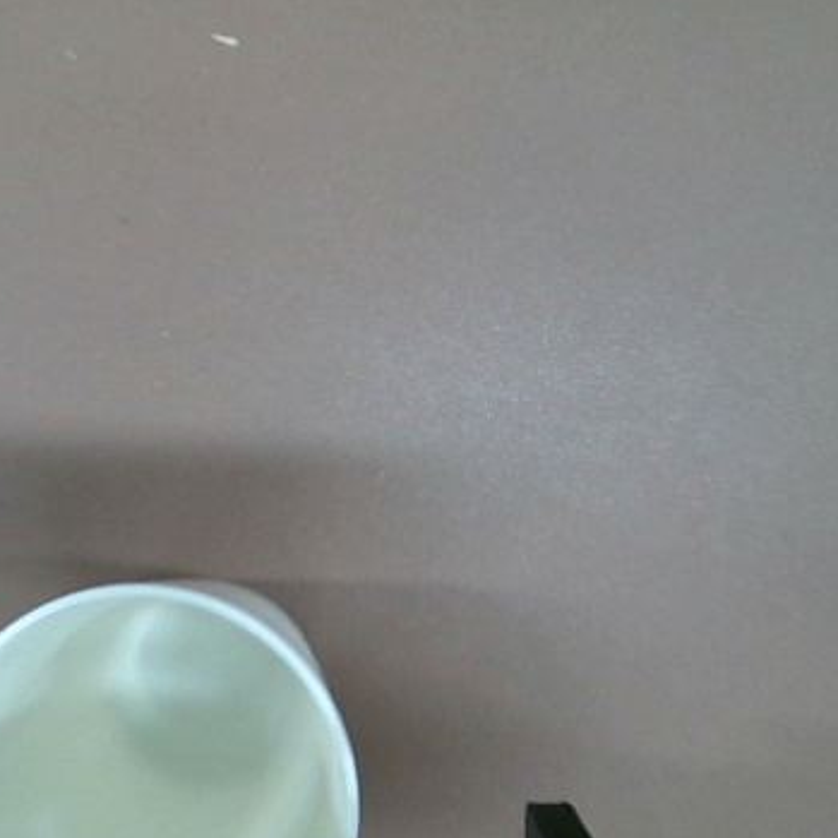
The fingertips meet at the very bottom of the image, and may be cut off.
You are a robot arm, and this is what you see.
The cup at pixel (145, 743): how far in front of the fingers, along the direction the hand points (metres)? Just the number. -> 0.067
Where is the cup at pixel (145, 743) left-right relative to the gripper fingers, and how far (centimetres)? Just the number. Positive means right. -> -3.0
